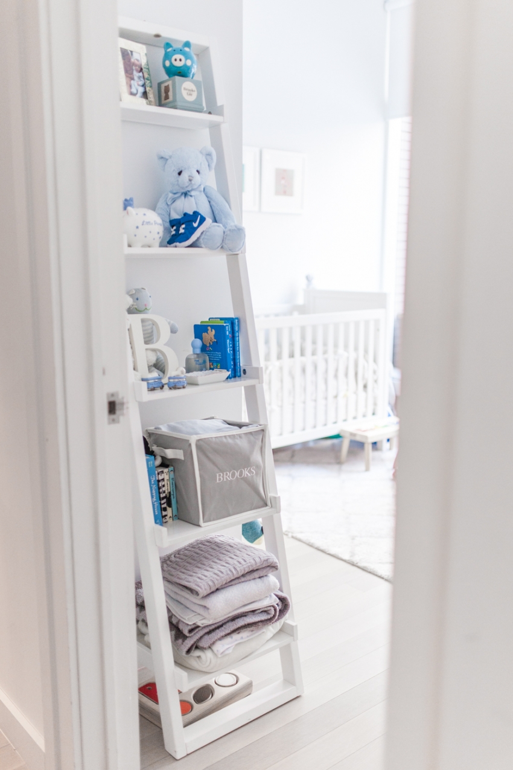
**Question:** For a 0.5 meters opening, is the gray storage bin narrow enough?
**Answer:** Yes.

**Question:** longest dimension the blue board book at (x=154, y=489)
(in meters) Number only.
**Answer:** 0.19

